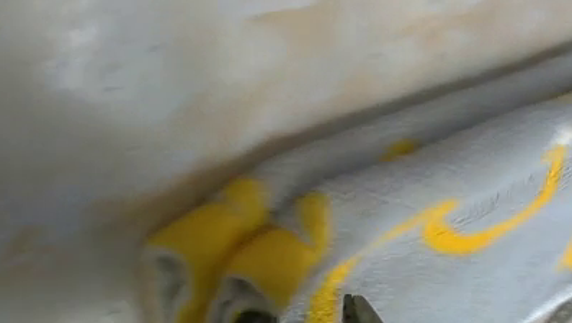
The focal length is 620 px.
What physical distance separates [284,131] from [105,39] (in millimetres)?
48

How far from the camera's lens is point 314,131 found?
0.146m

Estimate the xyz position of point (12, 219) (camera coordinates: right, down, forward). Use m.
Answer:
(-0.046, 0.010, 0.106)

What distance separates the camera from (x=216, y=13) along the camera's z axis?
0.116m

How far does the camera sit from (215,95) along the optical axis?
12.3cm

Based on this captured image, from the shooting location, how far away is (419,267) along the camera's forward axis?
0.593 ft

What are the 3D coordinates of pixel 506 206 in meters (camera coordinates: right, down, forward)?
(0.073, 0.015, 0.204)

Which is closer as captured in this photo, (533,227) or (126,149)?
(126,149)

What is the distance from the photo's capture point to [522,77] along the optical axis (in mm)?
195

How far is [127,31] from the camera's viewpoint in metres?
0.106

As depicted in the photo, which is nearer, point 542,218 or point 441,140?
point 441,140

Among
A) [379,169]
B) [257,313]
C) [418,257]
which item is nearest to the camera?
[257,313]

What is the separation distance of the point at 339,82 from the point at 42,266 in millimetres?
74

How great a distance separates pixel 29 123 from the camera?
0.101 meters

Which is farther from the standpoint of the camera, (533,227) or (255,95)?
(533,227)

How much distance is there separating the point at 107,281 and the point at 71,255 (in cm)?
1.1

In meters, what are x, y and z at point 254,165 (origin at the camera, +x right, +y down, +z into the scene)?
(-0.007, 0.001, 0.137)

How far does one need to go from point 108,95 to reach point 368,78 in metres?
0.066

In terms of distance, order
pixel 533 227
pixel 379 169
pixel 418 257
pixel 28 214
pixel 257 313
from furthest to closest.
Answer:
1. pixel 533 227
2. pixel 418 257
3. pixel 379 169
4. pixel 257 313
5. pixel 28 214

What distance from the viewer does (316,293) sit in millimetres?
140

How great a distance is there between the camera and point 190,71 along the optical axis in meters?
0.117

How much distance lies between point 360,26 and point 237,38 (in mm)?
34

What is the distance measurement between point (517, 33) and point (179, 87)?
0.377ft
